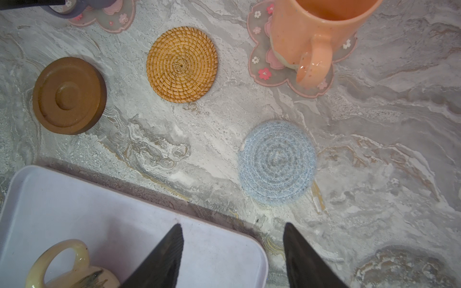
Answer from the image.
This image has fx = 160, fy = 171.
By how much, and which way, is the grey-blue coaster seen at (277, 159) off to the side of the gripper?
Right by 6.3cm
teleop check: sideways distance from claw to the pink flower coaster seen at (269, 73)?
Right by 5.4cm
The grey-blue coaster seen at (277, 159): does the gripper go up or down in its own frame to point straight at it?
Down
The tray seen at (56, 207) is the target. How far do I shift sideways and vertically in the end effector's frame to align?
Left by 25.9cm; down by 10.1cm
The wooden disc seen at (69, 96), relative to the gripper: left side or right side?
Left
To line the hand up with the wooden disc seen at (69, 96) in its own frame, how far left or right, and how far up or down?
Left by 24.7cm; up by 3.5cm
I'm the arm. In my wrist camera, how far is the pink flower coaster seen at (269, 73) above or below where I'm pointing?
Up by 6.5cm
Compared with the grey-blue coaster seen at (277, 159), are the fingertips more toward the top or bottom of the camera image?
Bottom
